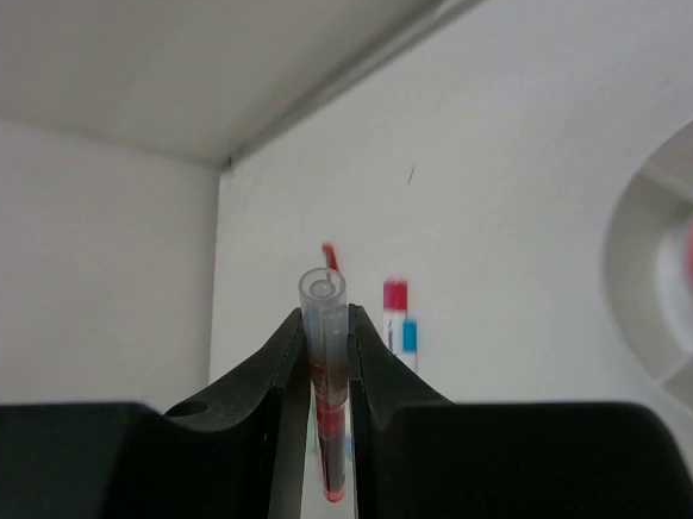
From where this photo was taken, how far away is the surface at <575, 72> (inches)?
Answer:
The depth is 14.0 in.
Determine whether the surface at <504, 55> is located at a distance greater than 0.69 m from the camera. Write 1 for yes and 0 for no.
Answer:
0
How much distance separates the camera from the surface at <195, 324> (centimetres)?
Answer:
Close to 87.6 cm.
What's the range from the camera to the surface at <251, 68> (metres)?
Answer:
Depth: 0.632 m.
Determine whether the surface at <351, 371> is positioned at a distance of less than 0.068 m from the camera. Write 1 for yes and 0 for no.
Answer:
0
